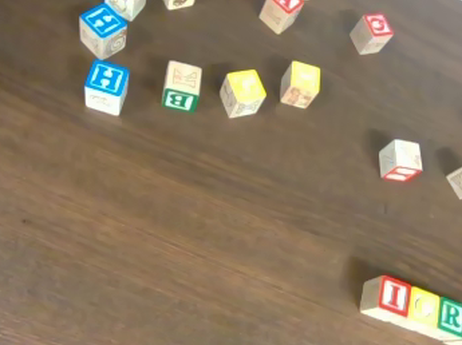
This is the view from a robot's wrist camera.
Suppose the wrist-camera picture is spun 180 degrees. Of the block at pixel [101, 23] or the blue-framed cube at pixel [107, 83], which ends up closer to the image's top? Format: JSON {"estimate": "the blue-framed cube"}
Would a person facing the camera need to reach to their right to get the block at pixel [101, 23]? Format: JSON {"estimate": "yes"}
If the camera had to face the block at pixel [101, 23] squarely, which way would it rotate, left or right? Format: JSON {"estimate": "left"}
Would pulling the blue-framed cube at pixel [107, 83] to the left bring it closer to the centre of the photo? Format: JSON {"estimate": "no"}
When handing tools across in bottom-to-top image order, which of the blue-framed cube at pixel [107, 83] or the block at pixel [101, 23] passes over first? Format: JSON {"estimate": "the blue-framed cube"}
